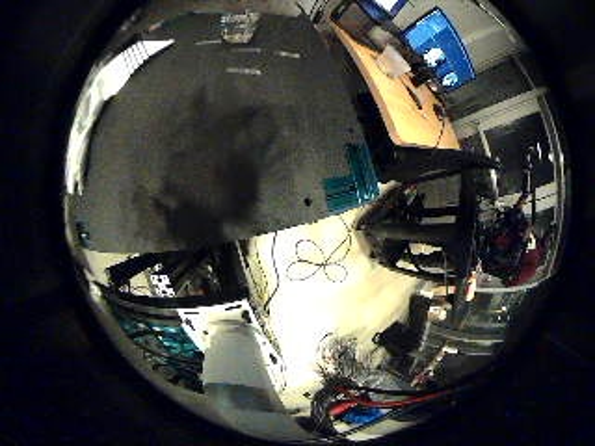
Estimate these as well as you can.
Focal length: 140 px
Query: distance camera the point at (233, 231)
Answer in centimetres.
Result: 11.6 centimetres
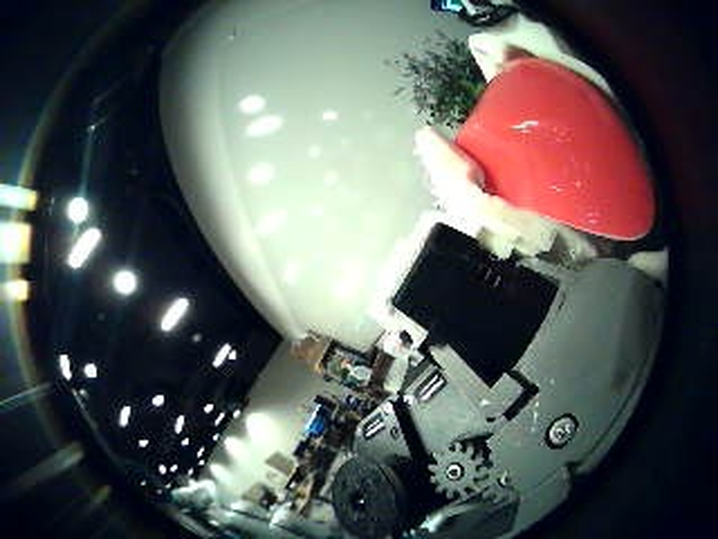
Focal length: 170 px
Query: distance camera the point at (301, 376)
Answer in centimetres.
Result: 496.1 centimetres
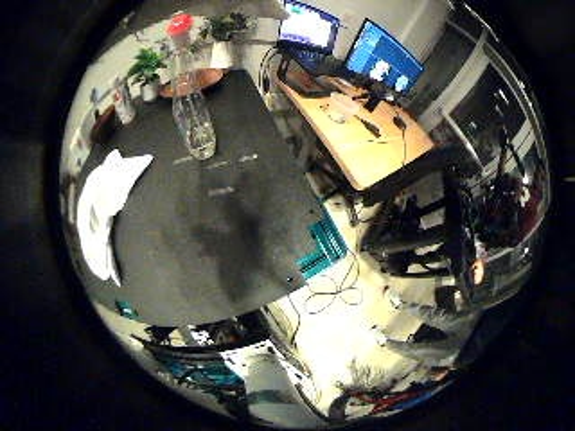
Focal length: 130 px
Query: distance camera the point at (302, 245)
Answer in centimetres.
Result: 22.8 centimetres
